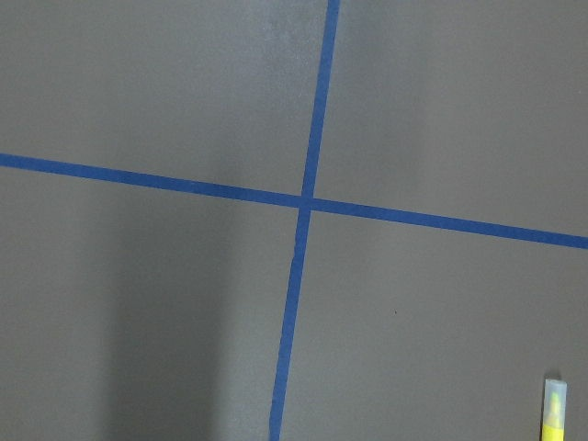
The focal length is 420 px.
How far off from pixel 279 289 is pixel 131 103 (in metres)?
0.20

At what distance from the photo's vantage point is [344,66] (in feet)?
1.17

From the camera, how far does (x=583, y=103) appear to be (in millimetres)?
366

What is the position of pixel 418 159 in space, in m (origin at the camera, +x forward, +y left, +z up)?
(0.357, -0.105, 0.050)

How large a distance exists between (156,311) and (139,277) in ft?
0.10

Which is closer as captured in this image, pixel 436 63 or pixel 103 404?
pixel 103 404

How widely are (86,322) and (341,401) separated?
0.21 metres

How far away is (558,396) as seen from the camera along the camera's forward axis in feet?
1.14

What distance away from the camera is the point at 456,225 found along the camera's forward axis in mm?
356

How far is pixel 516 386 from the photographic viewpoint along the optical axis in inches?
13.94

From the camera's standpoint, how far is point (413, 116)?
0.36 meters

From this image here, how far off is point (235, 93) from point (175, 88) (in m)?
0.05

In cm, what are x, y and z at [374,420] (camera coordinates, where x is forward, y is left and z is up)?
(34.6, -6.6, -16.5)

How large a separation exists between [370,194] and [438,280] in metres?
0.09

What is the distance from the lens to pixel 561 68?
0.37 m

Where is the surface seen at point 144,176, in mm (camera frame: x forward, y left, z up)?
(345, 122, 34)

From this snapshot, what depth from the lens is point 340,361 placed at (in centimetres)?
34.7

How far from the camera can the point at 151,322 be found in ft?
1.12

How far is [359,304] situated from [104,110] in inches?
10.35

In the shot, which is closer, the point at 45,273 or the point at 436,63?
the point at 45,273
